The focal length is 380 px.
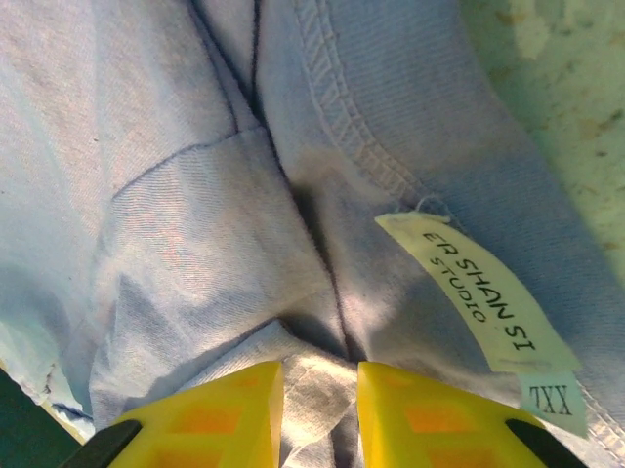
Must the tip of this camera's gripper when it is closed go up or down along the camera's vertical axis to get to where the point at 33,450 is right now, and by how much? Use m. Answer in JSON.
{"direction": "down", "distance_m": 0.359}

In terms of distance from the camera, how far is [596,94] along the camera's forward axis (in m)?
0.05

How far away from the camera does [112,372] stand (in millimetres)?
131

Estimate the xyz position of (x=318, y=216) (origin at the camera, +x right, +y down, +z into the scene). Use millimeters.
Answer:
(1, -4, 80)

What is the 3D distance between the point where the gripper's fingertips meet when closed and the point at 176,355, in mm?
47

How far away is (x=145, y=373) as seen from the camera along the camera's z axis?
0.12 metres

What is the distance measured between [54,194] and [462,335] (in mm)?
129

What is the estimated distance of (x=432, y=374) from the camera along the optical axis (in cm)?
9.0

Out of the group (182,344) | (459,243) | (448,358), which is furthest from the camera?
(182,344)

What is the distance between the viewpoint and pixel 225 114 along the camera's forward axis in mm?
72

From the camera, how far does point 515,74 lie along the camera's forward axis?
50mm

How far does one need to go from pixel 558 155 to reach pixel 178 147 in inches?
2.63

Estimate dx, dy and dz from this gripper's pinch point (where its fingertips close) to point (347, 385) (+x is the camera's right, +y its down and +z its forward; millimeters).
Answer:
(7, 3, 3)

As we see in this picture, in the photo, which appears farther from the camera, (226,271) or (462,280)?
(226,271)

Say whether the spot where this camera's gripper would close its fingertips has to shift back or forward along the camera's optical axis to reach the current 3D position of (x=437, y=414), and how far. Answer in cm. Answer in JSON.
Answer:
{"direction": "back", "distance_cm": 2.3}

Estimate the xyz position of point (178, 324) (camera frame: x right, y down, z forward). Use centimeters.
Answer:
(-3.9, 2.5, 11.0)

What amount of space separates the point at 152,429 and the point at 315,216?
0.157 feet

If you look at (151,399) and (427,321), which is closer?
(427,321)

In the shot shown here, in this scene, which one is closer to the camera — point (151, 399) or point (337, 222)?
point (337, 222)

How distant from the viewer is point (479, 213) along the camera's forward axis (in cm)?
6.1

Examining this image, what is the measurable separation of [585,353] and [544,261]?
0.80 inches

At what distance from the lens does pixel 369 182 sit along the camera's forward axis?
0.07 metres

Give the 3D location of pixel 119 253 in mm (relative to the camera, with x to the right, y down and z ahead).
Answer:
(-57, 5, 111)

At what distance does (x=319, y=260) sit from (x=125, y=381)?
9.2 centimetres

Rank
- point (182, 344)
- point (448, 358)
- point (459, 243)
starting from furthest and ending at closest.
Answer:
point (182, 344)
point (448, 358)
point (459, 243)

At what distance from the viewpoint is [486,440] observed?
0.188 ft
